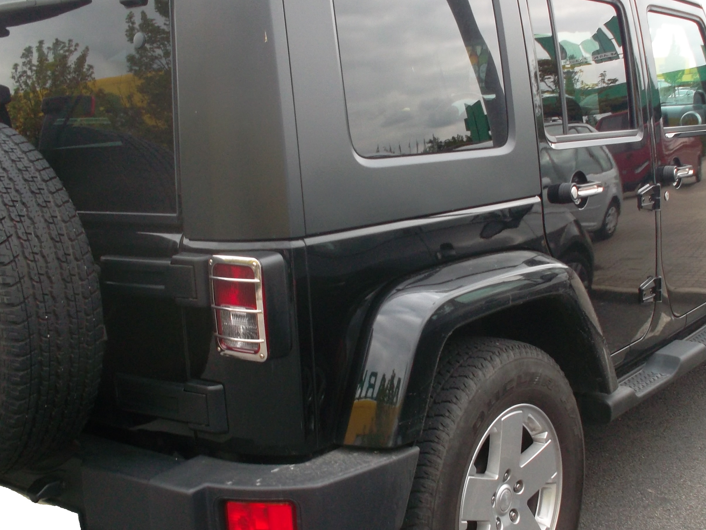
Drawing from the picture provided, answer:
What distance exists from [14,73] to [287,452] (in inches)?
49.7

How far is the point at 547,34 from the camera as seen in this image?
2.64 m

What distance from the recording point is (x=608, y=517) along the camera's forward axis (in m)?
2.97

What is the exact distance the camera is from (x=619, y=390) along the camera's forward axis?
276 cm

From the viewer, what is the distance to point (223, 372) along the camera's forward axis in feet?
6.25

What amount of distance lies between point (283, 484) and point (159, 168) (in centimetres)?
78

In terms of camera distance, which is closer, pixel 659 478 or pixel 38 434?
pixel 38 434

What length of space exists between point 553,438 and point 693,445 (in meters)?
1.51

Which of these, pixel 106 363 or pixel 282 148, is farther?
pixel 106 363

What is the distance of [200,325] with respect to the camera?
75.4 inches

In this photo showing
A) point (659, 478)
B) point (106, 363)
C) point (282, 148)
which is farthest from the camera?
point (659, 478)

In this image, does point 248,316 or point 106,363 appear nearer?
point 248,316

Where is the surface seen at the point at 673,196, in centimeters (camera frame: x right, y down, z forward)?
(128, -27, 322)

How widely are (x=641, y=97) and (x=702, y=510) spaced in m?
1.57

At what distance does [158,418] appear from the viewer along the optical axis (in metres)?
2.05

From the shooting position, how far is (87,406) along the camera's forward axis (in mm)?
1928

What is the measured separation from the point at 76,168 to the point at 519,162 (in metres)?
1.22

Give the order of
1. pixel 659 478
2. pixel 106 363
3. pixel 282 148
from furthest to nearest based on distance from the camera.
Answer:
pixel 659 478 > pixel 106 363 > pixel 282 148

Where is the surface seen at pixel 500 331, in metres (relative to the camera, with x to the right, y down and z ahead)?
(0.44, 0.20, 2.45)

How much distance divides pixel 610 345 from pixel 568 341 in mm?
465

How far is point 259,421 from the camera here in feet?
6.18

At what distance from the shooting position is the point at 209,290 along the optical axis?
185 centimetres

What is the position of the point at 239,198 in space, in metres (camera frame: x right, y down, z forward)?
(-0.24, -0.14, 1.81)
